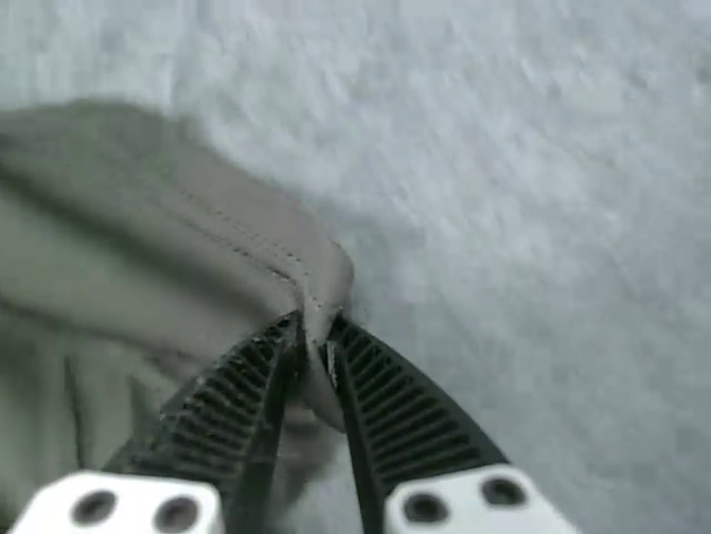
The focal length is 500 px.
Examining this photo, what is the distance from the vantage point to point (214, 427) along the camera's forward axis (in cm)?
9.2

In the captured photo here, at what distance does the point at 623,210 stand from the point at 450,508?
0.314 ft

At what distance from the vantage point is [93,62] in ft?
0.426

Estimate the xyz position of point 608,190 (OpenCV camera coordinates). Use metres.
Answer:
(0.067, -0.018, 0.132)

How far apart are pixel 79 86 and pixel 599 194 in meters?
0.138

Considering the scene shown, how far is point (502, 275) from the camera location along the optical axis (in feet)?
0.453

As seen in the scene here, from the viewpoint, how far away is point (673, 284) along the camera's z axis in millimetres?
137

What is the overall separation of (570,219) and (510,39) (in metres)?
0.048

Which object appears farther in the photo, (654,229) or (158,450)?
(654,229)

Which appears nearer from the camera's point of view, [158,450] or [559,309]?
[158,450]

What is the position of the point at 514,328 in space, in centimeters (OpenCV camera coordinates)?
(4.6, 1.9, 14.1)

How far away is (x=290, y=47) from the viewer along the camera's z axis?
0.128 m

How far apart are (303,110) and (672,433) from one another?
0.138m

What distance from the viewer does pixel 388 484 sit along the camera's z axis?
0.084 m

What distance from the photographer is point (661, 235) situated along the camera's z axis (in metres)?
0.134

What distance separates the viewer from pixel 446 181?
5.25 inches
